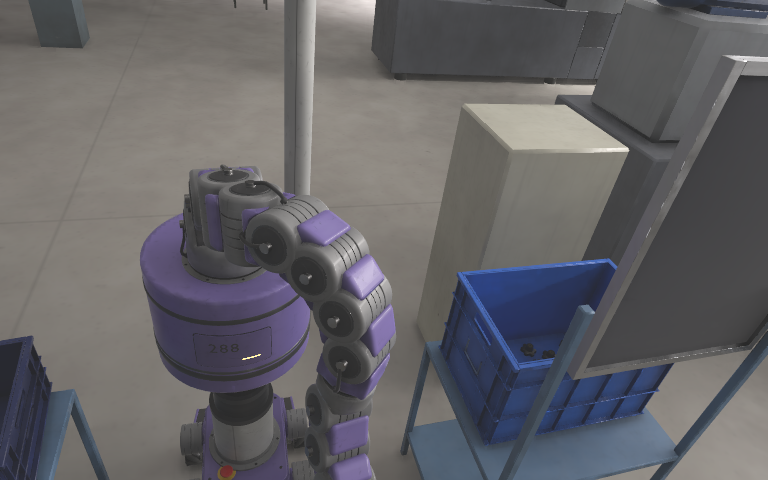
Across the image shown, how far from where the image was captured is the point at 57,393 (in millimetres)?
1250

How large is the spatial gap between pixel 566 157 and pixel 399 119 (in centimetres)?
316.7

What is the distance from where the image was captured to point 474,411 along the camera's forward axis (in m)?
1.330

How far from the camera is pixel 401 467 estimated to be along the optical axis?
6.002 ft

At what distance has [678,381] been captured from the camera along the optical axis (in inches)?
91.83

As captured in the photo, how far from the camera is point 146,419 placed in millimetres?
1870

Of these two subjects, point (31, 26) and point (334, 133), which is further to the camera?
point (31, 26)

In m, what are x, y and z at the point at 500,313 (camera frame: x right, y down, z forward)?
(0.348, 0.219, 1.480)

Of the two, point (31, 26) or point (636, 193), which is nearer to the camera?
point (636, 193)

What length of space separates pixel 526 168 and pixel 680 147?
861 mm

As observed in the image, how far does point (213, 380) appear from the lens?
3.318 feet

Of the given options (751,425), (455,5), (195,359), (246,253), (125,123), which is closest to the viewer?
(246,253)

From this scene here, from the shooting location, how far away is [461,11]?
5258 mm

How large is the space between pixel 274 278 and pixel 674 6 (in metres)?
2.344

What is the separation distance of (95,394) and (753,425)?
9.059ft

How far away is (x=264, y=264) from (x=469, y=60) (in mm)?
5463

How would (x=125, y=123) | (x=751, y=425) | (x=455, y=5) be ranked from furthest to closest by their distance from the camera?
(x=455, y=5)
(x=125, y=123)
(x=751, y=425)

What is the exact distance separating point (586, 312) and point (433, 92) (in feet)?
15.879

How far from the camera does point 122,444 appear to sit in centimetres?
178.0

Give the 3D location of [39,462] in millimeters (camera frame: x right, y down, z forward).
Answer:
(-769, 497, 1106)

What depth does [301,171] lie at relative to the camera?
0.970m

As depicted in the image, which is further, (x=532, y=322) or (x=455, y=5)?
(x=455, y=5)

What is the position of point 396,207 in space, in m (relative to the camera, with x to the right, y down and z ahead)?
(0.084, -0.218, 3.321)
